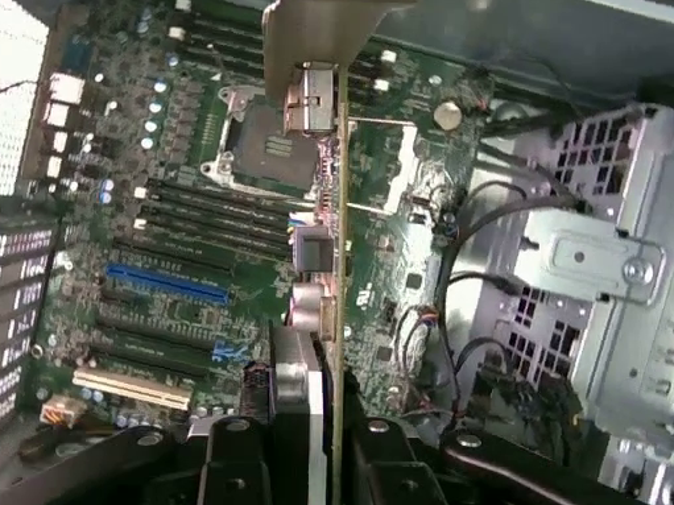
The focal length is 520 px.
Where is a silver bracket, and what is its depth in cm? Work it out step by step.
Location: (575, 256)
Endpoints: (522, 242), (658, 276)
Apparent size = √((658 − 522)² + (276 − 242)²) = 140 px
Real size ≈ 8.3 cm
Depth = focal length × real size ÷ apparent size = 520 × 8.3 ÷ 140 = 30.8 cm
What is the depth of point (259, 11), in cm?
37.1
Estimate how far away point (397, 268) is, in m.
0.384
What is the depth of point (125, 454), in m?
0.095
